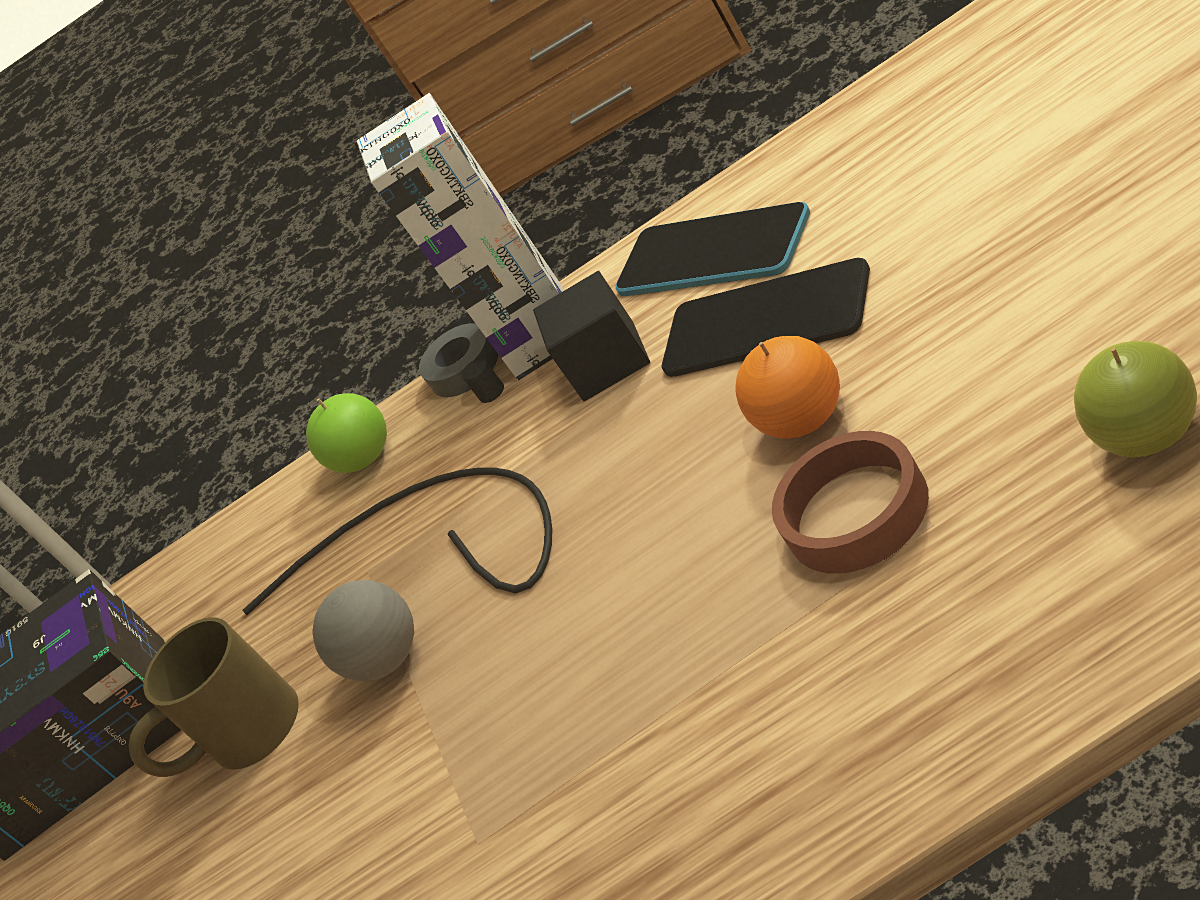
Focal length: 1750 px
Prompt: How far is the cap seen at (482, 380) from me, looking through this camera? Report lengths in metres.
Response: 1.31 m from the camera.

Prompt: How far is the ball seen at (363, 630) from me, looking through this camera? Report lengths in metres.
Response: 1.13 m from the camera.

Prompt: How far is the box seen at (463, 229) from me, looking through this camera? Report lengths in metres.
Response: 1.25 m from the camera.

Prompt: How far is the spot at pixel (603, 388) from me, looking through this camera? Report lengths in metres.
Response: 1.26 m from the camera.

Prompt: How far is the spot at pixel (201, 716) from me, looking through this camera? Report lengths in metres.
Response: 1.14 m from the camera.

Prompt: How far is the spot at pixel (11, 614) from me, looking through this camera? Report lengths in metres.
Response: 3.12 m from the camera.

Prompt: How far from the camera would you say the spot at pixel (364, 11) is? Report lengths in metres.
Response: Approximately 2.92 m.

